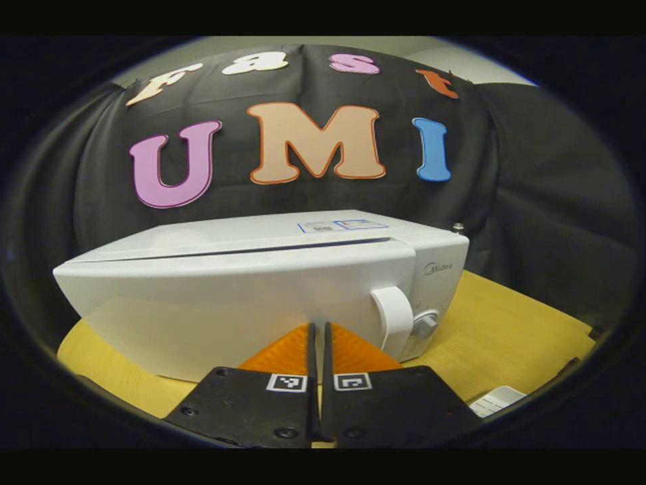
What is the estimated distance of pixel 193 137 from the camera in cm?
43.1

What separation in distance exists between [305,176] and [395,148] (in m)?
0.304

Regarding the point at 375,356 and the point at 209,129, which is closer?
the point at 375,356

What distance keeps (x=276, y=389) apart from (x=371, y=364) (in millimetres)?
50

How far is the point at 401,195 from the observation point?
63.1cm

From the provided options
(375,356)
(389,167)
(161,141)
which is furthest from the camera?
(389,167)

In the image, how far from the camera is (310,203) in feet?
1.860

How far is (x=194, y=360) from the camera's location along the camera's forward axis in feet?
0.481

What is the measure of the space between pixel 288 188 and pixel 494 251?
0.813 m

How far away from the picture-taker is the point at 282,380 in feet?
0.226

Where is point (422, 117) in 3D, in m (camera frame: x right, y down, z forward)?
(0.338, -0.482, 0.554)

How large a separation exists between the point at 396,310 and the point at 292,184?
484mm

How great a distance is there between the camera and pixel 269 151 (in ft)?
1.645

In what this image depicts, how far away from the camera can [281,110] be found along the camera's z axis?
476 mm

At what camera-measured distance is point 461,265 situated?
180 millimetres

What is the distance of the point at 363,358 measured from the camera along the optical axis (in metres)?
0.095

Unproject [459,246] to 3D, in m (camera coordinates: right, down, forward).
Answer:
(0.127, 0.004, 0.170)

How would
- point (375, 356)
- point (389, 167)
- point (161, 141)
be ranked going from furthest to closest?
point (389, 167) > point (161, 141) > point (375, 356)

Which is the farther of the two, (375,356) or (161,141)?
(161,141)

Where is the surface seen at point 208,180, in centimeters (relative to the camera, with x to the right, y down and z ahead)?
(-29.6, -18.5, 47.8)

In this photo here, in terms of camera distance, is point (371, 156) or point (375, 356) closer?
point (375, 356)

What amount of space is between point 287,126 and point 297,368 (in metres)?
0.592

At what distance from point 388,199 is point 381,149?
0.178m
